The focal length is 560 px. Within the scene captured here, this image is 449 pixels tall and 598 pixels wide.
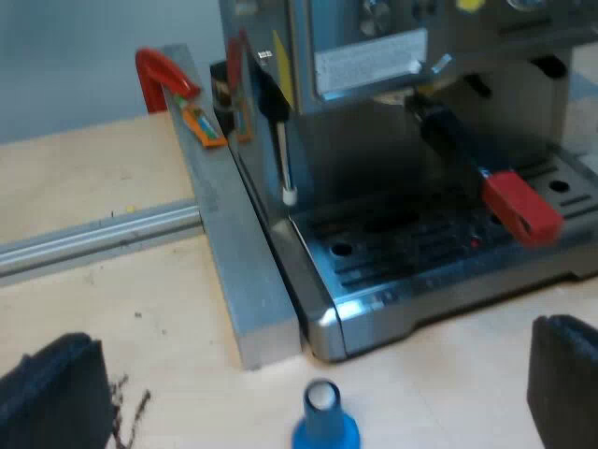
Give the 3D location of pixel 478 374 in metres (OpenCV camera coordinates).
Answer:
(0.140, 0.110, 0.462)

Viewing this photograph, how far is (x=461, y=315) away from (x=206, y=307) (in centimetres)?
23.3

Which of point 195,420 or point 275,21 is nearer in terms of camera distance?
point 275,21

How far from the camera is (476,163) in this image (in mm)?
343

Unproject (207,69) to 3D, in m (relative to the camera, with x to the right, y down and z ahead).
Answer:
(-0.151, -0.260, 0.875)

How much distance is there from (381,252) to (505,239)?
0.11m

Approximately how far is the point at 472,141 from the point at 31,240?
0.45 meters

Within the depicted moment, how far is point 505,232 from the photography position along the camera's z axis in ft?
1.64

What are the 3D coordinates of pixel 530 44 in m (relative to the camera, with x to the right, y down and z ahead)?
(0.142, -0.124, 0.363)

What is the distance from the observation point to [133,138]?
766 mm

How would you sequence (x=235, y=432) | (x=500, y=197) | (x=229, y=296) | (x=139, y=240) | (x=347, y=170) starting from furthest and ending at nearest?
(x=139, y=240) > (x=347, y=170) > (x=229, y=296) > (x=235, y=432) > (x=500, y=197)

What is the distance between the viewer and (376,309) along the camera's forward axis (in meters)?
0.45

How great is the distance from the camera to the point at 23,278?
1.890ft

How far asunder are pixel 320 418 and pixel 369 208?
0.23 m

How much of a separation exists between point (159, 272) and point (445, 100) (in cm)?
32.2

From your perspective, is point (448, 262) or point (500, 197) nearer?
point (500, 197)

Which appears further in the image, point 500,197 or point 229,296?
point 229,296

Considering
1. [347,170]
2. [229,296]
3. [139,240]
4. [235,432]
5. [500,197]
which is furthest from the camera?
[139,240]

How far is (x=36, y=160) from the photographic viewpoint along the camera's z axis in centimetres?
74.2

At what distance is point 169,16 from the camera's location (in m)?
0.98

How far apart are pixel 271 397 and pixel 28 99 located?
0.78m

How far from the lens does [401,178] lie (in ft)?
1.81

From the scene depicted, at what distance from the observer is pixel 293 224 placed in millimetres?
527
